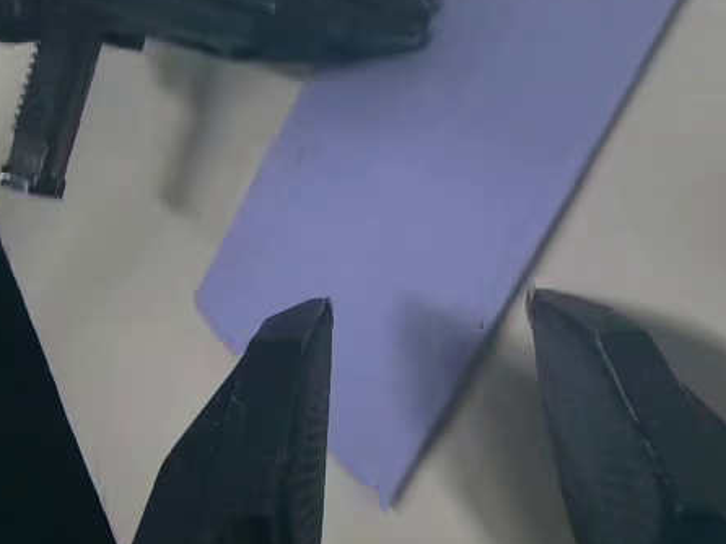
What's the range from the camera to the spot at pixel x=513, y=408? Tell me briefly.
Answer:
I'd estimate 105 millimetres.
Which of the spot at pixel x=537, y=96 and the spot at pixel x=217, y=404 is at the front, depth-wise? Tell me briefly.
Answer:
The spot at pixel x=217, y=404 is closer to the camera.
Does the spot at pixel x=598, y=357 fall at a range of less than 130 millimetres from the camera?
Answer:
yep
What's the depth of the spot at pixel x=264, y=360 in this frame? Tell me briefly.
Answer:
Maybe 76 millimetres.
